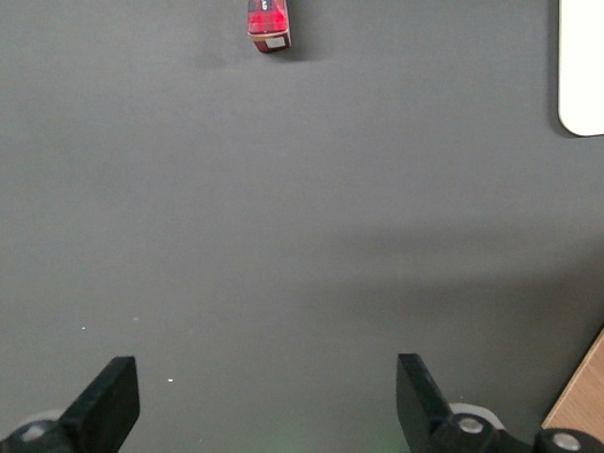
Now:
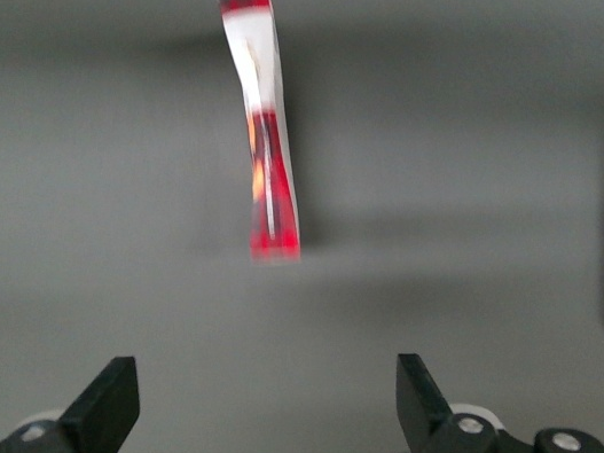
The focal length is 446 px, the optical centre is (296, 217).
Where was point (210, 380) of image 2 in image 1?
[217, 178]
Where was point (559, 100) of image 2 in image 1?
out of view
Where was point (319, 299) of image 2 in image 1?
[307, 103]
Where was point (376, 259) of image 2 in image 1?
[356, 66]
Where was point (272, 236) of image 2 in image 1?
[265, 10]
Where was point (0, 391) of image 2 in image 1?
[43, 193]
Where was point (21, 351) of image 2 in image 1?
[58, 157]
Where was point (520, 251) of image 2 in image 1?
[479, 56]
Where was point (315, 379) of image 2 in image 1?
[305, 175]
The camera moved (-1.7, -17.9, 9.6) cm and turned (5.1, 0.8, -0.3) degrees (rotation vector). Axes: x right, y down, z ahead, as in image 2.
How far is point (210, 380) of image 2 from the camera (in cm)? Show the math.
Same point in image 1: (217, 178)
Lens distortion: small
Corrected for the turn = (217, 178) rotated by (-5.1, -0.8, 0.3) degrees = (211, 217)
Parallax in y = 217 - 380 = -163 px
Pixels from centre = 217 - 217 = 0 px
Depth = (focal length * move down - pixels from centre * move ahead) / parallax = (446 * (-17.9) - 0 * 9.6) / (-163) = (-7983.4 - 0) / (-163) = -7983.4 / (-163) = 49.0 cm
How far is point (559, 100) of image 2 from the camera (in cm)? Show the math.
Same point in image 1: out of view, so can't triangulate
Depth by eye ~ 43.3 cm
